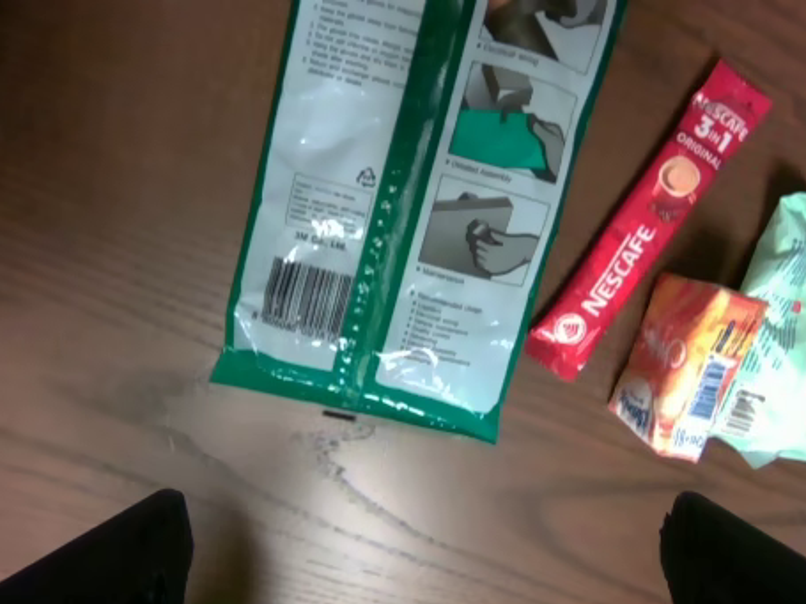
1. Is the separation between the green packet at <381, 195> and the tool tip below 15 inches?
Yes
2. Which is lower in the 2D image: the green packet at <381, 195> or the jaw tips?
The jaw tips
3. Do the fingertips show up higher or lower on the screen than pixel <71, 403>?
Lower
